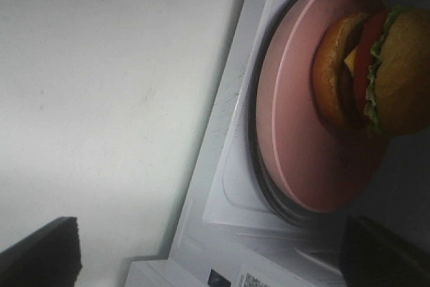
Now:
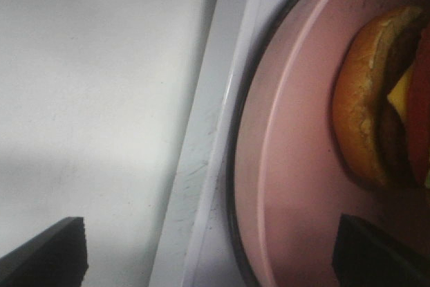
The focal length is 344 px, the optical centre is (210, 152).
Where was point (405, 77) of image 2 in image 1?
[354, 49]
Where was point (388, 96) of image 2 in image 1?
[345, 60]
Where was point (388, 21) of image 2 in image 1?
[347, 19]
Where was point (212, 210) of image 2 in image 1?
[237, 126]
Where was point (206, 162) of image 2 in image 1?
[237, 94]
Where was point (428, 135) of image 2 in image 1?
[366, 82]
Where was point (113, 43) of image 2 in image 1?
[182, 18]
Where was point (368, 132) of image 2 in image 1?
[333, 85]
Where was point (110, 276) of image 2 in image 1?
[167, 168]
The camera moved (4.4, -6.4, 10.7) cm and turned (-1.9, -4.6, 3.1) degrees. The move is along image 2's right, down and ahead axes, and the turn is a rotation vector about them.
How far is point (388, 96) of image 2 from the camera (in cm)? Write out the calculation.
Same point in image 1: (345, 60)
Lens distortion: small
Corrected for the turn = (345, 60) rotated by (1.9, 4.6, -3.1) degrees = (374, 36)
Shift in y = 36 - 96 = -60 px
Pixels from centre = 36 - 152 = -116 px
Depth = (focal length × move down - pixels from centre × move ahead) / shift = (344 × (-6.4) - (-116) × 10.7) / (-60) = (-2201.6 - (-1241.2)) / (-60) = -960.4 / (-60) = 16.0 cm
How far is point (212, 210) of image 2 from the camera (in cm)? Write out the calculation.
Same point in image 1: (237, 126)
Lens distortion: small
Corrected for the turn = (237, 126) rotated by (1.9, 4.6, -3.1) degrees = (263, 112)
Shift in y = 112 - 210 = -98 px
Pixels from centre = 112 - 152 = -40 px
Depth = (focal length × move down - pixels from centre × move ahead) / shift = (344 × (-6.4) - (-40) × 10.7) / (-98) = (-2201.6 - (-428)) / (-98) = -1773.6 / (-98) = 18.1 cm
